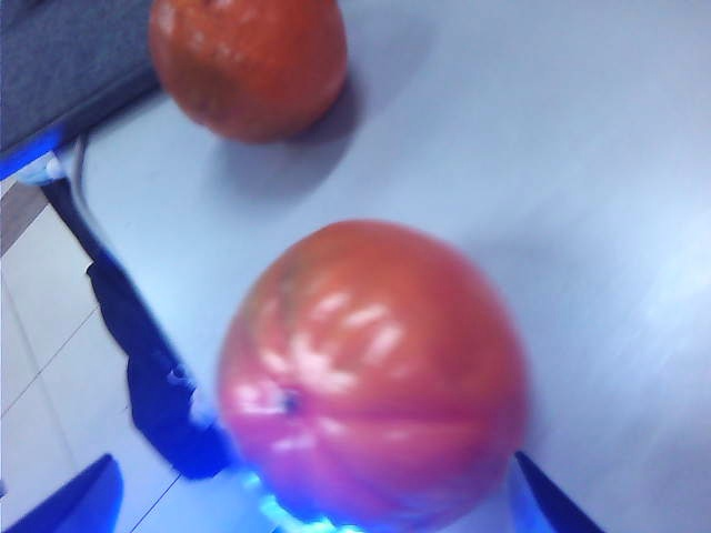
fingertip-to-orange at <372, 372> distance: 2.0cm
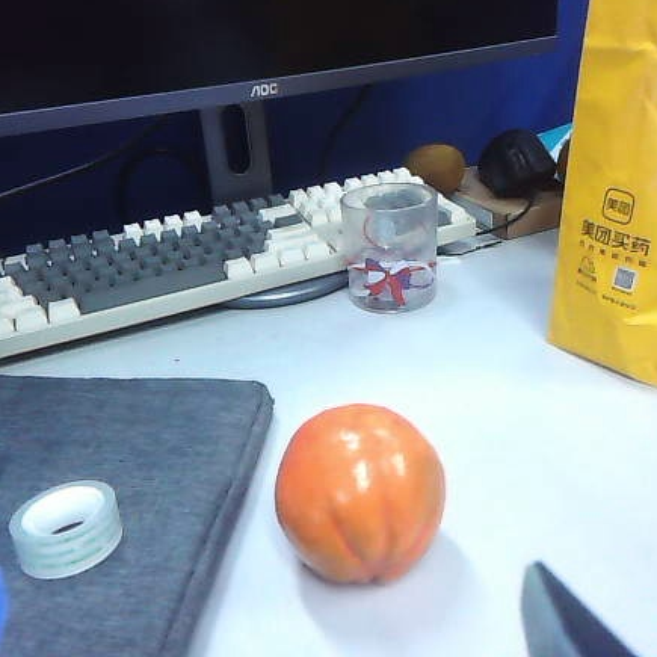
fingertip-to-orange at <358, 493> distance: 18.9cm
